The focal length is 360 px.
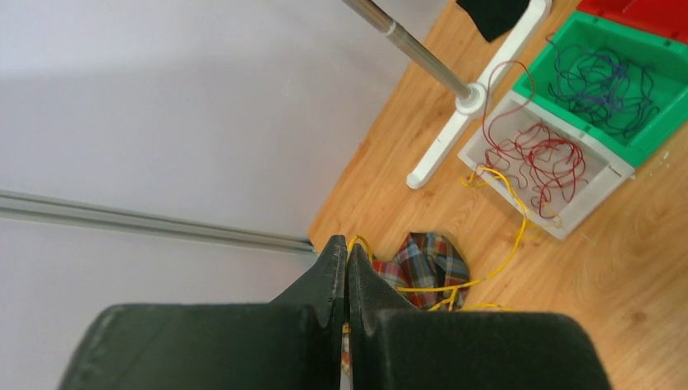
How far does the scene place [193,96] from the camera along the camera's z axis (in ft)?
1.99

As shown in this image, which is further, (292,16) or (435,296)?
(292,16)

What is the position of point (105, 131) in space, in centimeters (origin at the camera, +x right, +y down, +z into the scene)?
(-38.2, -10.2, 57.0)

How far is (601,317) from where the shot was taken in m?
0.43

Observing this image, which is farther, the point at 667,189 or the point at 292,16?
the point at 292,16

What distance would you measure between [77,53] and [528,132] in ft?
2.18

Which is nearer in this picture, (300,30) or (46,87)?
(46,87)

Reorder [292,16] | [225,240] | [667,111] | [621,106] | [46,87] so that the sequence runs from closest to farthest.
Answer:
[667,111]
[621,106]
[46,87]
[292,16]
[225,240]

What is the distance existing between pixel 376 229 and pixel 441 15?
46.6 centimetres

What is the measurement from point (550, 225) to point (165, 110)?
612mm

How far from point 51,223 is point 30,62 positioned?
25.2 cm

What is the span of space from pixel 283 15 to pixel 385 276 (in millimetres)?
467

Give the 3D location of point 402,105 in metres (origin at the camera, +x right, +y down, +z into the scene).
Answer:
(0.125, -0.191, 0.763)

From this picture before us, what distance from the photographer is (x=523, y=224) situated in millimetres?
527

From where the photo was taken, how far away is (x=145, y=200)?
2.189 feet

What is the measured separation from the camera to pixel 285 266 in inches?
32.45

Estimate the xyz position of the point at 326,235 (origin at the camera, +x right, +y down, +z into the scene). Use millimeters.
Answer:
(-42, 98, 859)

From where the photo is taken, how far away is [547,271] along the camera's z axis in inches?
19.36

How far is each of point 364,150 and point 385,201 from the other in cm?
14.7

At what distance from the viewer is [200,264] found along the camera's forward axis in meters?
0.69

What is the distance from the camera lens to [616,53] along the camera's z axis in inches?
18.02

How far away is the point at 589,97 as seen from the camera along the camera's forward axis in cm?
48.4

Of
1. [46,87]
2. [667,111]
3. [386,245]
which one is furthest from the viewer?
[386,245]
